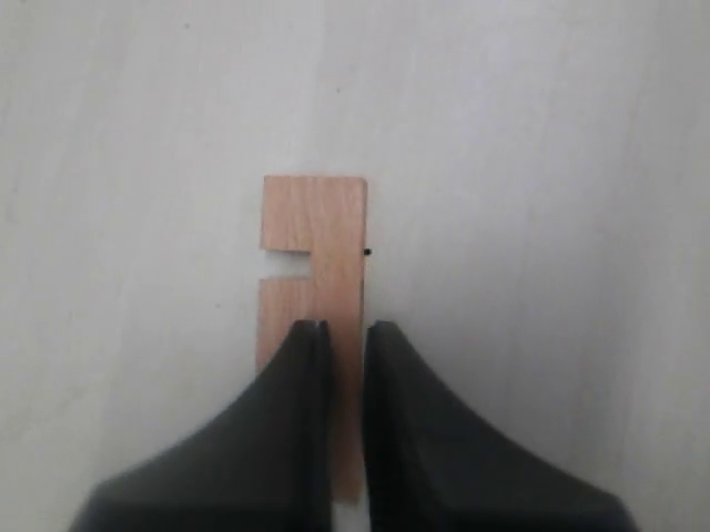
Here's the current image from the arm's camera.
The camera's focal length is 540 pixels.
Question: What depth does the camera see the surface at (190, 244) at? Tell me briefly.
Answer: 0.138 m, roughly.

Question: Where along the depth axis is the loose stick at (315, 216), counting from the camera? Tell me briefly.
Answer: About 0.121 m from the camera.

Question: From this vantage point, how far off is the surface at (98, 282)? Tell me briefly.
Answer: Depth: 0.143 m.

Question: Range to the surface at (366, 311)? Tell me briefly.
Answer: Approximately 0.125 m.

Question: what is distance of the surface at (388, 193) to the camera
Answer in a sentence.
Answer: The camera is 0.128 m from the surface at (388, 193).

Question: Please estimate how far the surface at (673, 235) lies from the loose stick at (315, 216). Tell me briefly.
Answer: Roughly 0.075 m in a straight line.

